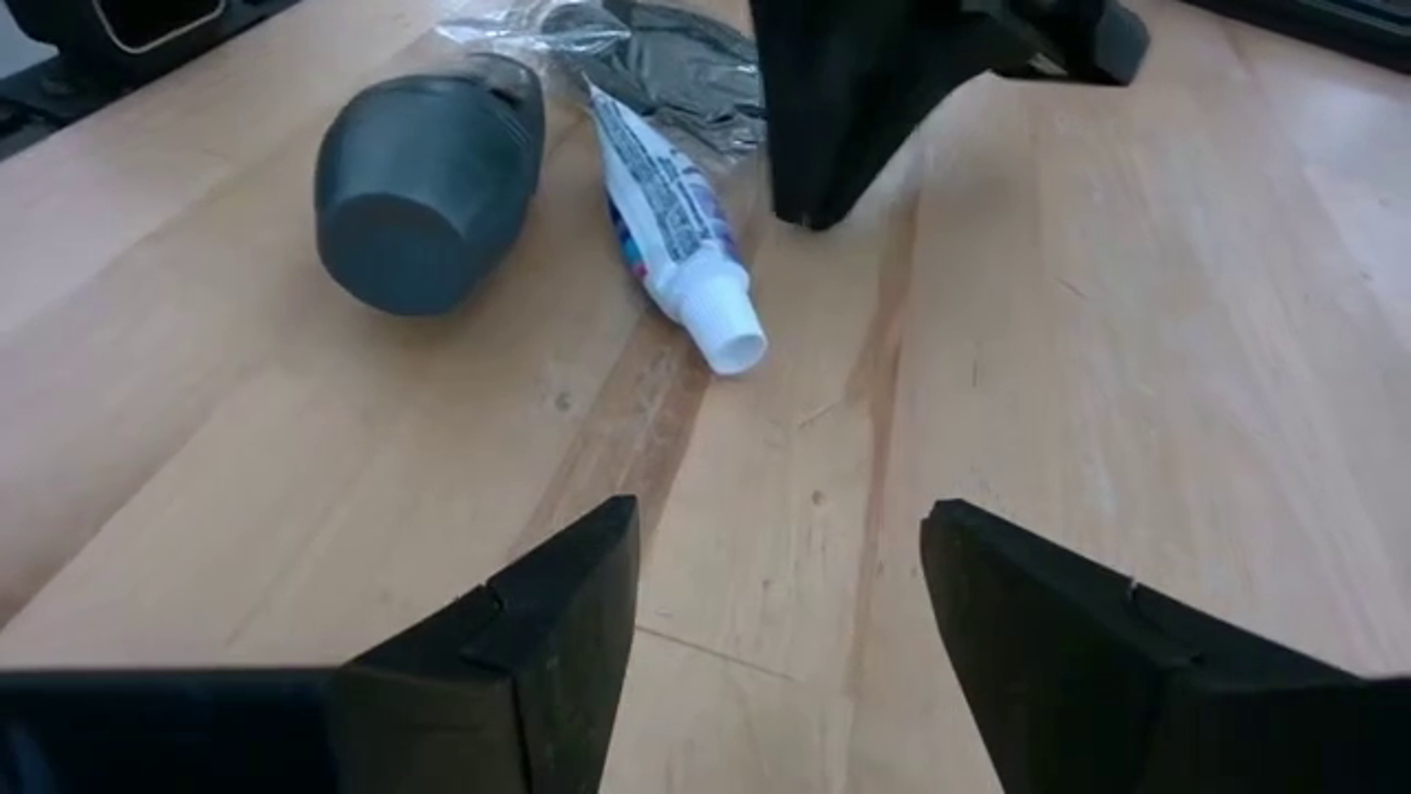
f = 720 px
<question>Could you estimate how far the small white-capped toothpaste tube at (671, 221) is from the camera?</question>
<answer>The camera is 18.3 centimeters from the small white-capped toothpaste tube at (671, 221).</answer>
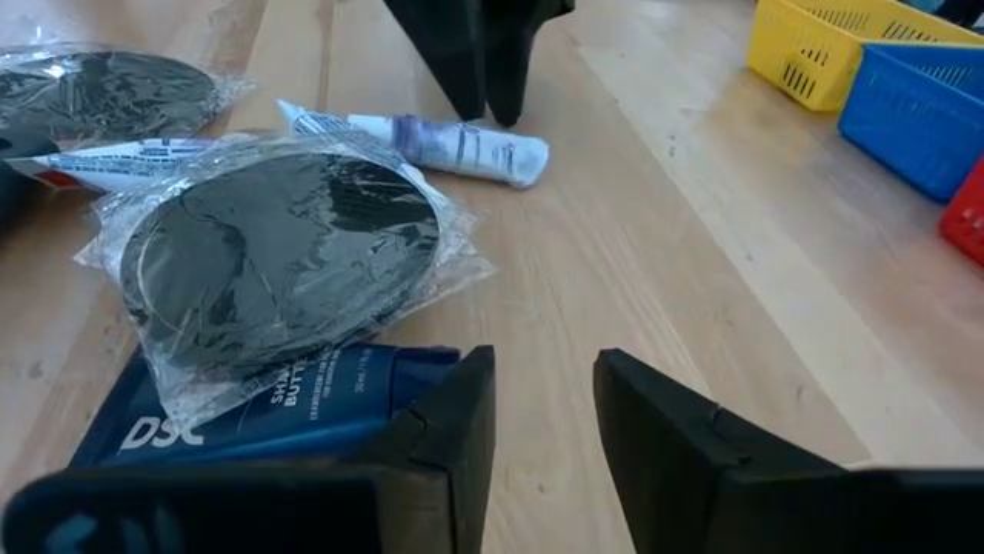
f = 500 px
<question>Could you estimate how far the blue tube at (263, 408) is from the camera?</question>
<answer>The camera is 13.2 centimeters from the blue tube at (263, 408).</answer>
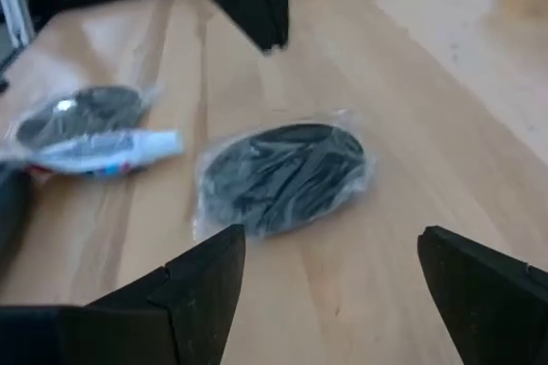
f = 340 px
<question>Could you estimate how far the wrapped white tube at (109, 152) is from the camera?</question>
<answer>The camera is 21.1 centimeters from the wrapped white tube at (109, 152).</answer>
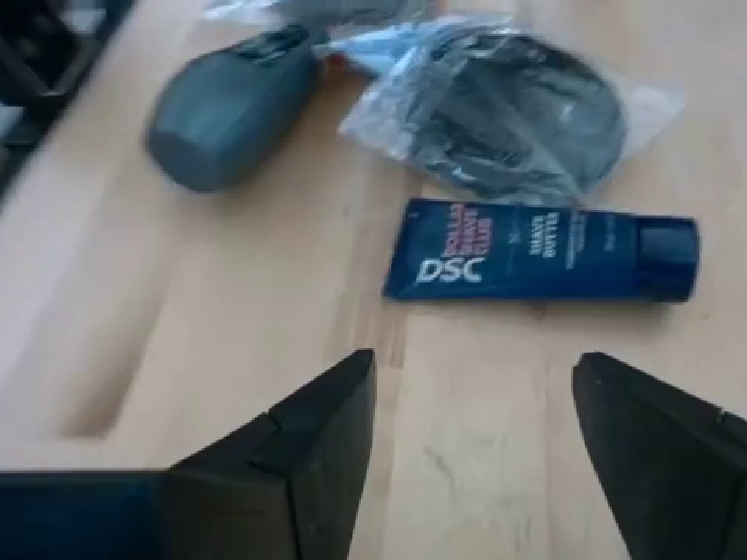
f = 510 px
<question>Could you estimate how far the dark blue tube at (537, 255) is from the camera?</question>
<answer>The camera is 16.6 centimeters from the dark blue tube at (537, 255).</answer>
